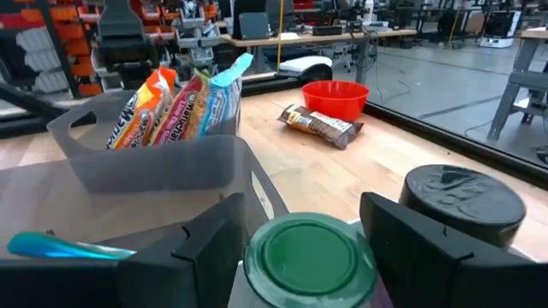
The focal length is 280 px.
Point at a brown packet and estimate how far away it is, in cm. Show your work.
Pixel: (337, 131)
Endpoints: (280, 115), (354, 137)
Apparent size = sqrt((354 - 280)**2 + (137 - 115)**2) = 77 px
Actual size ~ 12.0 cm
Distance = focal length * actual size / apparent size = 280 * 12.0 / 77 = 43.6 cm
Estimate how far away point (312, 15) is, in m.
2.827
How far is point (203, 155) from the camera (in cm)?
24.5
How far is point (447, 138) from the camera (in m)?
0.391
